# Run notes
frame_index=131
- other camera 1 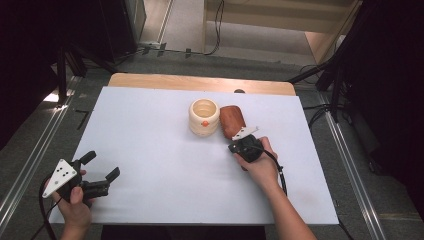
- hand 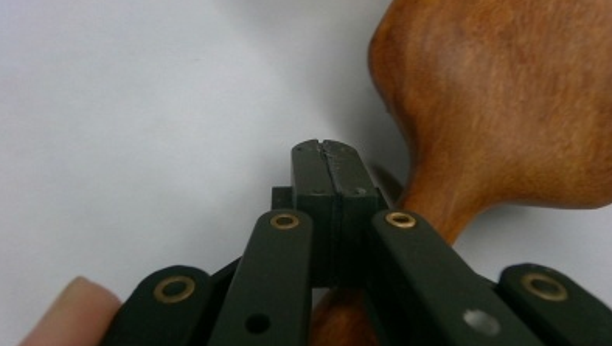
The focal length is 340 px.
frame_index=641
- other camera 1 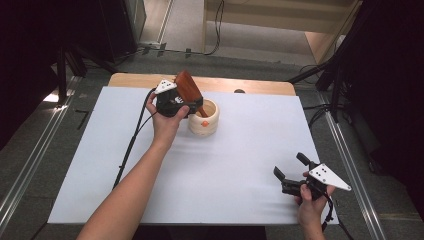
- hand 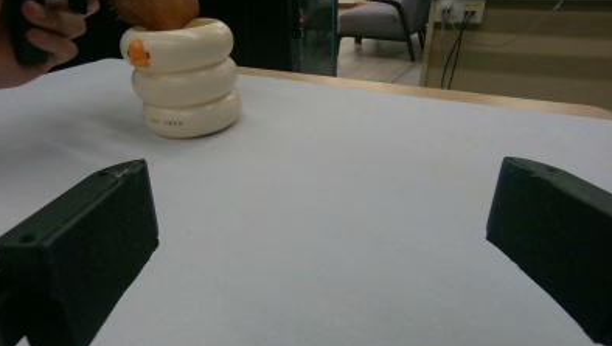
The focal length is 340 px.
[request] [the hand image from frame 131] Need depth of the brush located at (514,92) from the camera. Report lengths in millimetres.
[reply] Approximately 80 millimeters
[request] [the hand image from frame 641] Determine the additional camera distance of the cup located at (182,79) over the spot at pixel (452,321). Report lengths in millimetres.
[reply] Approximately 143 millimeters
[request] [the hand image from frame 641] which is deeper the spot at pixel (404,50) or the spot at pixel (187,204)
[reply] The spot at pixel (404,50)
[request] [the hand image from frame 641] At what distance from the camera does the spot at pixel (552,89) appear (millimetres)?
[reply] Approximately 1275 millimeters
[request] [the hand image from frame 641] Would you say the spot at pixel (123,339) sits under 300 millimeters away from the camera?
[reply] Yep
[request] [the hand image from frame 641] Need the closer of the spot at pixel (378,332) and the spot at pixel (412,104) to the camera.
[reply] The spot at pixel (378,332)
